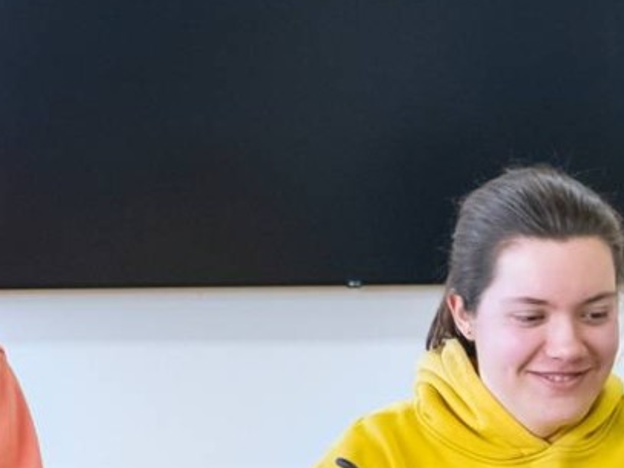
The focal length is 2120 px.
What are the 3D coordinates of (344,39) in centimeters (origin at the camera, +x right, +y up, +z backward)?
(5, 34, -374)

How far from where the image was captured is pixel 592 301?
2094 mm

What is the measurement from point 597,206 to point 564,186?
39mm

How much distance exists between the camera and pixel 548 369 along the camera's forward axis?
208cm

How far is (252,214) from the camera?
12.3 feet

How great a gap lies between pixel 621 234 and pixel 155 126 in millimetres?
1596

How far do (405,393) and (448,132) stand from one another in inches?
18.6

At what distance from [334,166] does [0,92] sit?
23.7 inches

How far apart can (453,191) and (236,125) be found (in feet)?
1.31

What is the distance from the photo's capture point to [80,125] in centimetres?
370

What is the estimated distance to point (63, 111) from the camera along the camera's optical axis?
12.1 feet

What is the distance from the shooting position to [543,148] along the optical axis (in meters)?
3.80

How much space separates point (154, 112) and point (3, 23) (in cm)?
30

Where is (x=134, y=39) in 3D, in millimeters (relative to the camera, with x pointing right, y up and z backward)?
(-312, 341, -3705)

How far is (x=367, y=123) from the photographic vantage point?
12.3 feet

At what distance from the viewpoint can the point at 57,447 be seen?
3.80 meters

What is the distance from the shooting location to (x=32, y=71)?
12.1 feet

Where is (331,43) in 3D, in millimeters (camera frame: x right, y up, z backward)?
(33, 334, -3741)
